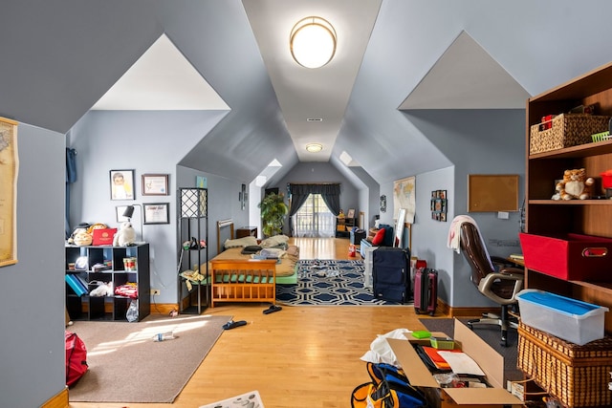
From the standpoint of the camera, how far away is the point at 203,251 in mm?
4344

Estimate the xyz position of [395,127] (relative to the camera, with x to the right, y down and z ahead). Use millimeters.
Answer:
(1188, -1016, 3766)

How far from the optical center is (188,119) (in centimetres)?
354

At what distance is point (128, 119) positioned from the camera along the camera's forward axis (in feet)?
11.7

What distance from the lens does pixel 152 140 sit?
3.60 m

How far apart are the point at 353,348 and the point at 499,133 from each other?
9.79 feet

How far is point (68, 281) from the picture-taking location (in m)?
3.43

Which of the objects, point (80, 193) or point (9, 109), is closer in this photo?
point (9, 109)

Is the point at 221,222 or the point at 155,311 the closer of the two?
the point at 155,311

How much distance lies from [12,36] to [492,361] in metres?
2.62

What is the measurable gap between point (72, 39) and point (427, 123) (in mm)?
3200

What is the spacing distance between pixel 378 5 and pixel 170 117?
2.69 metres

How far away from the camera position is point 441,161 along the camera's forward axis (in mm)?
3701

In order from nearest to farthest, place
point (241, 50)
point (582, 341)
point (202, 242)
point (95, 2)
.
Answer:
1. point (582, 341)
2. point (95, 2)
3. point (241, 50)
4. point (202, 242)

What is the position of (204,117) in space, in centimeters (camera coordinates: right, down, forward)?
(-126, -108, 352)

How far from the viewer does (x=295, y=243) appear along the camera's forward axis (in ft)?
31.2

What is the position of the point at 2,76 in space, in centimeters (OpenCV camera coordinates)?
(-140, -59, 131)

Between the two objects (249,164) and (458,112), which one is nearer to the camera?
(458,112)

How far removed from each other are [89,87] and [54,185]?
2.40 ft

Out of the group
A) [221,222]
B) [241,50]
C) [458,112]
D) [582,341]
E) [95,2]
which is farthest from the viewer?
[221,222]

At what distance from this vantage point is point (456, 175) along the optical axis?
3.51 m

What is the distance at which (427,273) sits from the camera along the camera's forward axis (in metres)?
3.69

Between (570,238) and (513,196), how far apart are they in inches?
98.1
